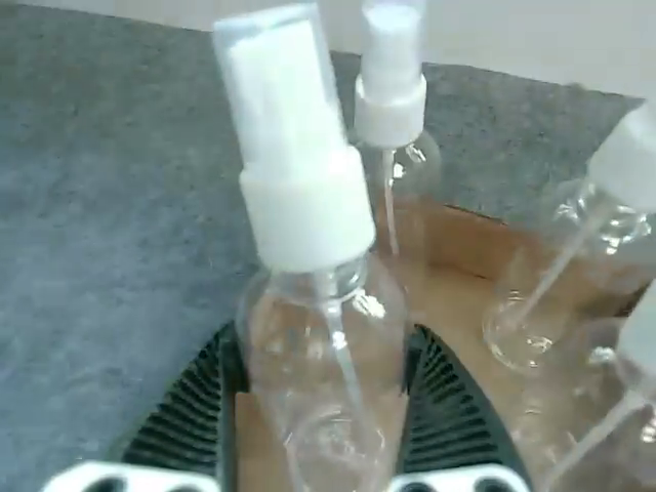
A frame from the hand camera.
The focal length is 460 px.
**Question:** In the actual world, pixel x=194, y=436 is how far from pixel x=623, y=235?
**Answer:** 0.125m

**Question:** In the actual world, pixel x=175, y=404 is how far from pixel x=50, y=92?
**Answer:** 0.353m

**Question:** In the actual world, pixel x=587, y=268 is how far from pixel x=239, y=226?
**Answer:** 0.179m

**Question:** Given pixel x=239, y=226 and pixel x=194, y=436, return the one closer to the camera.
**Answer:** pixel x=194, y=436

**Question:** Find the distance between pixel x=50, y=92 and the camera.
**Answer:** 0.348m

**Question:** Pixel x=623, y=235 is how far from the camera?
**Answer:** 0.134m

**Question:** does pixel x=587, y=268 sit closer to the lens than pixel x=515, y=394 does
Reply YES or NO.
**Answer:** YES

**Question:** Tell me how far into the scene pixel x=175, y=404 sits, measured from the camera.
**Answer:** 0.086m

